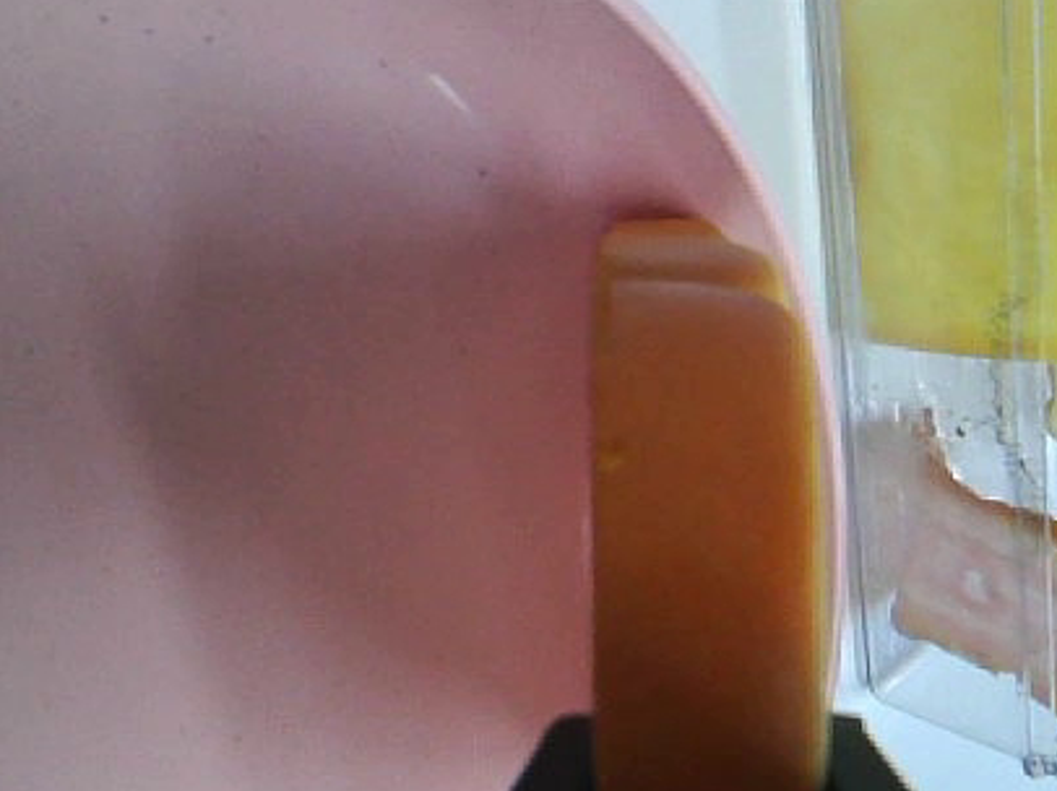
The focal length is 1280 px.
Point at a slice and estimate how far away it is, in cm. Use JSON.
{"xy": [709, 526], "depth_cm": 9.9}
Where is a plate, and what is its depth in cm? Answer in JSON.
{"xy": [246, 186], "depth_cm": 16.6}
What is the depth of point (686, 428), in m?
0.10
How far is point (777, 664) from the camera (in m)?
0.10
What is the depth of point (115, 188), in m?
0.15
